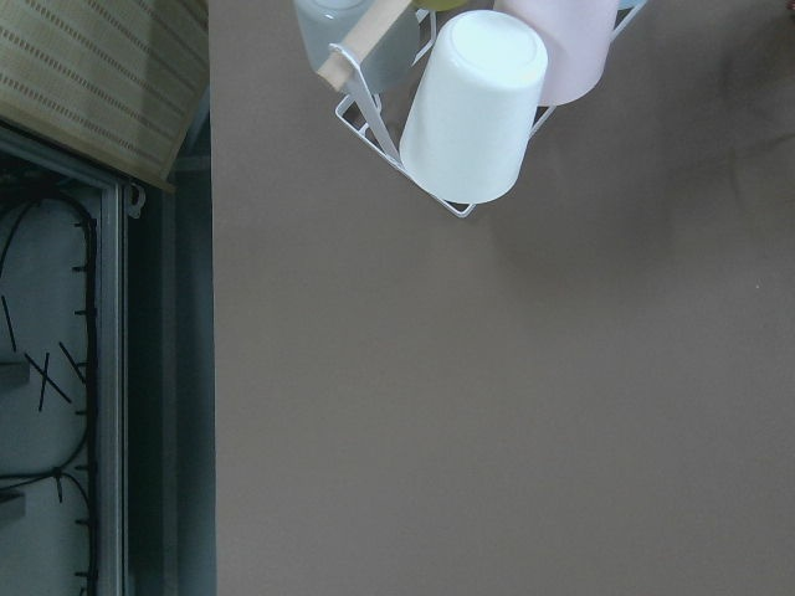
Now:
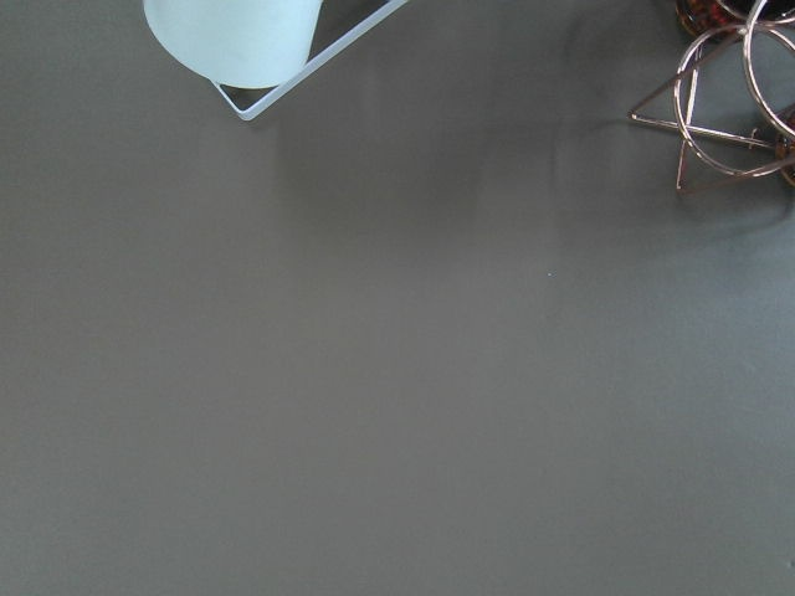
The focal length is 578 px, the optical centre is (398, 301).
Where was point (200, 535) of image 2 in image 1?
[451, 547]
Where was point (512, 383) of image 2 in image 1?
[685, 363]
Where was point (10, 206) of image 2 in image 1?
[247, 319]
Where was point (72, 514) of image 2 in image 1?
[347, 548]
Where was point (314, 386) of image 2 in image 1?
[513, 404]
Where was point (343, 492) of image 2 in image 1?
[561, 488]
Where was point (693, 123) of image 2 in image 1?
out of view
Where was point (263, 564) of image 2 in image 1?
[509, 562]
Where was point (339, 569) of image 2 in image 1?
[575, 555]
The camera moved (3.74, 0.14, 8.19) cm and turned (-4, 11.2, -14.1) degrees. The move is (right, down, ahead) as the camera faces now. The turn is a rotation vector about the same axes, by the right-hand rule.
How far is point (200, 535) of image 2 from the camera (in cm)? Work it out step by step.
In image 1: (451, 547)
Lens distortion: small
Corrected for the turn = (451, 547) rotated by (4, -11.2, 14.1) degrees = (283, 495)
Disparity in x = 283 − 200 = 83 px
Pixels from centre = 283 − 398 = -115 px
Depth = (focal length × move right − pixels from centre × move ahead) / disparity = (578 × 3.74 − (-115) × 8.19) / 83 = (2161.72 − (-941.85)) / 83 = 3103.57 / 83 = 37.4 cm
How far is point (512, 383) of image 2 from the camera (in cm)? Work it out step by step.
In image 1: (685, 363)
Lens distortion: small
Corrected for the turn = (685, 363) rotated by (4, -11.2, 14.1) degrees = (538, 369)
Disparity in x = 538 − 512 = 26 px
Pixels from centre = 538 − 398 = 140 px
Depth = (focal length × move right − pixels from centre × move ahead) / disparity = (578 × 3.74 − 140 × 8.19) / 26 = (2161.72 − 1146.6) / 26 = 1015.12 / 26 = 39.0 cm
